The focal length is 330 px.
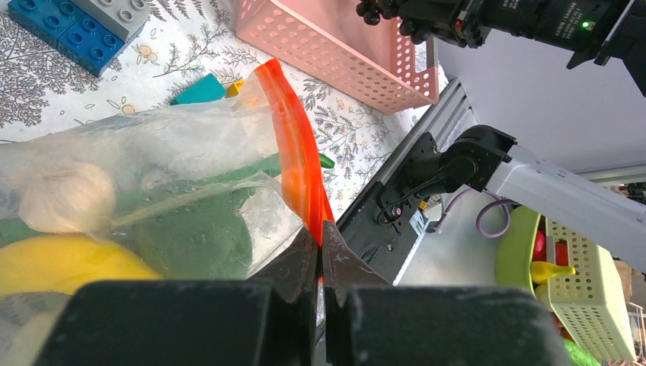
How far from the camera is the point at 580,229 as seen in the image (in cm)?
38.9

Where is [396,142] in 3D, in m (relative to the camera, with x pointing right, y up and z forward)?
(0.117, 0.071, 0.535)

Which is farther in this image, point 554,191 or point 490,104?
point 490,104

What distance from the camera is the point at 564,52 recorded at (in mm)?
590

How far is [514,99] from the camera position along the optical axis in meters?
0.69

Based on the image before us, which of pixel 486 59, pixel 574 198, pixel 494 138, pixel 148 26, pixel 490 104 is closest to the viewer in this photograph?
pixel 148 26

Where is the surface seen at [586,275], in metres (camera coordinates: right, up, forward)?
(0.489, -0.166, 0.604)

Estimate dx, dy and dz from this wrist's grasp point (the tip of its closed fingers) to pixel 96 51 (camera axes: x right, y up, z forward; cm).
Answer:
(-17.9, 12.6, 10.8)

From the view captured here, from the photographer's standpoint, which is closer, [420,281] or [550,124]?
[420,281]

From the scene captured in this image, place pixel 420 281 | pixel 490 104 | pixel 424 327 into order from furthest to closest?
1. pixel 490 104
2. pixel 420 281
3. pixel 424 327

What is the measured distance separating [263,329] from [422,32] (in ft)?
1.47

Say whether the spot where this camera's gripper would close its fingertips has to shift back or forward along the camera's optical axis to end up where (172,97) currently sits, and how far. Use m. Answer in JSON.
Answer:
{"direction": "forward", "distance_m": 0.160}

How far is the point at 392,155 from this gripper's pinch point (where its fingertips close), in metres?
0.41

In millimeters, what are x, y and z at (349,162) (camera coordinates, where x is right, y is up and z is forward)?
(34, 33, 455)

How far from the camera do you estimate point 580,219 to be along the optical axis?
0.39 m

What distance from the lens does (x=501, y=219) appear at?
0.75 m

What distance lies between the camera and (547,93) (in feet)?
2.13

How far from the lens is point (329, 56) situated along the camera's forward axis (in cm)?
37.9

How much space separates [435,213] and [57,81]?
20.77 inches

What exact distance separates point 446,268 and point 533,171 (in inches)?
9.59

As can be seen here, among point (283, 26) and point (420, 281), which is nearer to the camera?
point (283, 26)

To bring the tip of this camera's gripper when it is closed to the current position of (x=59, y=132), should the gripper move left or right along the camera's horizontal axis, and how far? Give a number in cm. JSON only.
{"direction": "left", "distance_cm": 19.4}

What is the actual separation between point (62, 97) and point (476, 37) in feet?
1.39

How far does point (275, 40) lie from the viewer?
359mm

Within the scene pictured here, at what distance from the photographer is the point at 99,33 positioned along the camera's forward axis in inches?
10.21

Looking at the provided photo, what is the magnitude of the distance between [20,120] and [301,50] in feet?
0.85

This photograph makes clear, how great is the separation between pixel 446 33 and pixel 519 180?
0.665ft
